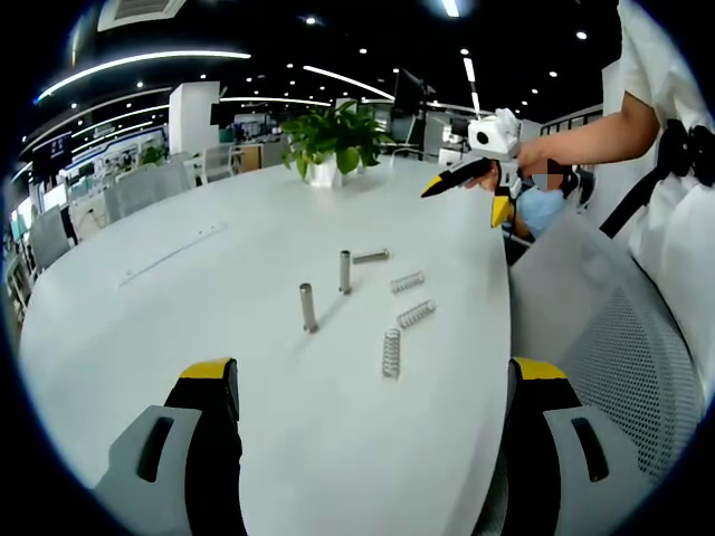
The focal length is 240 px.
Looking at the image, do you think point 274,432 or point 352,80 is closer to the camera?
point 274,432

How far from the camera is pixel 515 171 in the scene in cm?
29.9

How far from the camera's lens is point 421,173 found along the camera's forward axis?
1190 millimetres

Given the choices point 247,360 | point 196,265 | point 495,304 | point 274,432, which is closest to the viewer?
point 274,432

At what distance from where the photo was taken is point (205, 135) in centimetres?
405.4

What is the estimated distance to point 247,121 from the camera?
15.678 feet

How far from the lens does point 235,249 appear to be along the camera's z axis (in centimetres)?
38.4

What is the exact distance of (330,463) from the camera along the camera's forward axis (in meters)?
0.127

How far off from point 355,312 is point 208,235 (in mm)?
383

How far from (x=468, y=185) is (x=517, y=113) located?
21.433ft

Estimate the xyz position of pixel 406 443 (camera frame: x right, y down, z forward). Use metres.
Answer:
(0.031, 0.144, 0.146)

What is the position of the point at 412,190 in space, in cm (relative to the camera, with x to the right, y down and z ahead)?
(16.4, -26.1, 82.1)

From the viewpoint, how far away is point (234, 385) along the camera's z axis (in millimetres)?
82

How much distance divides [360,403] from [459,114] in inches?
255.48

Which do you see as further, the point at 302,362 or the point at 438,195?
the point at 438,195

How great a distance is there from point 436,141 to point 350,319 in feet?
18.407

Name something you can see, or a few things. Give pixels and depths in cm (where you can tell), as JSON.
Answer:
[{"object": "mesh chair", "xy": [615, 335]}, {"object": "pins", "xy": [306, 306], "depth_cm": 22.4}]

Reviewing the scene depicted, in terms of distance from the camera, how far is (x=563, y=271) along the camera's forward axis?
0.825 feet
